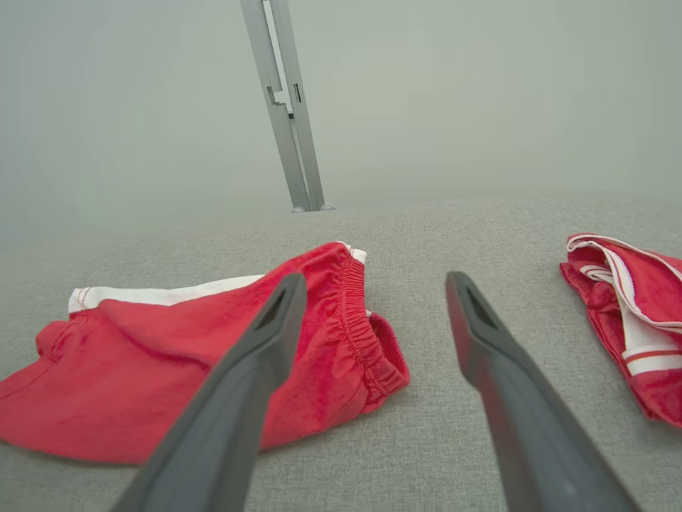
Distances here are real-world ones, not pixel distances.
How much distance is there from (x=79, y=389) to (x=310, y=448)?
179mm

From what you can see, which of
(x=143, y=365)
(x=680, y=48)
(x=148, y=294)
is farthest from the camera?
(x=680, y=48)

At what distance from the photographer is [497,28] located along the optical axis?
594 mm

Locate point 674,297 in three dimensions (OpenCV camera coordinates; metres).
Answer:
(0.245, 0.031, 0.236)

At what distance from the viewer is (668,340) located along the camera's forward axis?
0.686 ft

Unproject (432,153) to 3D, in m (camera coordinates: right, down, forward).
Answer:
(0.195, -0.218, 0.729)

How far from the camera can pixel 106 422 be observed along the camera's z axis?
22.7cm

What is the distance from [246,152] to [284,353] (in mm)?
757

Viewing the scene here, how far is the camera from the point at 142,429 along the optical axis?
22.4 cm

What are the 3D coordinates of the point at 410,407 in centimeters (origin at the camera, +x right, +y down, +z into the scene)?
(4.7, 10.1, 23.0)

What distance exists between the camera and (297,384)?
0.214 m

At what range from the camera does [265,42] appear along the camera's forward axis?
653 millimetres

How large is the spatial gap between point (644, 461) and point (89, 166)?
3.441 ft

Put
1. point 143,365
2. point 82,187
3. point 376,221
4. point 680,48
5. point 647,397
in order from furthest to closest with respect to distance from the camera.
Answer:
point 82,187 → point 680,48 → point 376,221 → point 143,365 → point 647,397

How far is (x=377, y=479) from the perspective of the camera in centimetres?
20.1

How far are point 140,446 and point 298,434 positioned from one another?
3.89 inches

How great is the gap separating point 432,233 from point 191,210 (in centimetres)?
66.5

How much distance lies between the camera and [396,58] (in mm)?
639

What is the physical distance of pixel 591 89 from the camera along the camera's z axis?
0.627m

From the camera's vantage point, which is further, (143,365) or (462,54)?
(462,54)

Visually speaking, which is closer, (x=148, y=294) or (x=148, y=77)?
(x=148, y=294)

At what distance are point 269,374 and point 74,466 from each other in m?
0.251

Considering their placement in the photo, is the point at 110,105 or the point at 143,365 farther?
the point at 110,105
